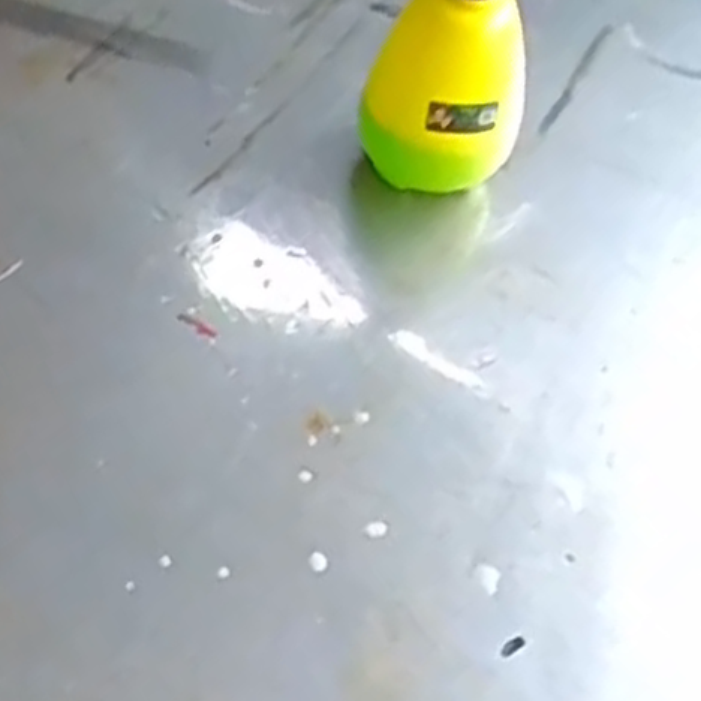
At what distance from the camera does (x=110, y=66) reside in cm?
109.9

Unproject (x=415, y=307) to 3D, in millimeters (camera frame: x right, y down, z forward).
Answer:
(56, -37, 967)

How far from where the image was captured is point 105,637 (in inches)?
28.96

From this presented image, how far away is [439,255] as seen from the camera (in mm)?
1005

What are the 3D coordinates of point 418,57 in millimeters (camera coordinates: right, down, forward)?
(57, -246, 931)

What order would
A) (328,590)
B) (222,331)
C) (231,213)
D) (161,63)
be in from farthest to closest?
(161,63), (231,213), (222,331), (328,590)

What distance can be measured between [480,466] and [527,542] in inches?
2.85

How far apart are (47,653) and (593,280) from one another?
1.850 ft

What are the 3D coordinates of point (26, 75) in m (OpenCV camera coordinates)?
(-0.322, -0.273, 1.083)

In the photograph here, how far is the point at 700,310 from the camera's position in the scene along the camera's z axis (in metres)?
1.007

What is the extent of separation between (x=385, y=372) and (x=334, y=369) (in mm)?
42

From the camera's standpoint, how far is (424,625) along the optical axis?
78.2 cm

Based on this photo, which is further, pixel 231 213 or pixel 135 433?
pixel 231 213

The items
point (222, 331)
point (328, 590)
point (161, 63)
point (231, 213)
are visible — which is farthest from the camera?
point (161, 63)

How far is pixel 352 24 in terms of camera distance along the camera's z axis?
4.039ft

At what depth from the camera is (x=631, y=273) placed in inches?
40.07

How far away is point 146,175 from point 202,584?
0.416 m

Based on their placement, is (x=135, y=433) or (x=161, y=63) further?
(x=161, y=63)

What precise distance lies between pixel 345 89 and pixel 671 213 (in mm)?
352

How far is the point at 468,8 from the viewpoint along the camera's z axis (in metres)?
0.914

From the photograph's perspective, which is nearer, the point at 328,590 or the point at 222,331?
the point at 328,590

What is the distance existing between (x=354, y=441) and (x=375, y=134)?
317 millimetres

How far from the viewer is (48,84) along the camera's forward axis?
42.29 inches
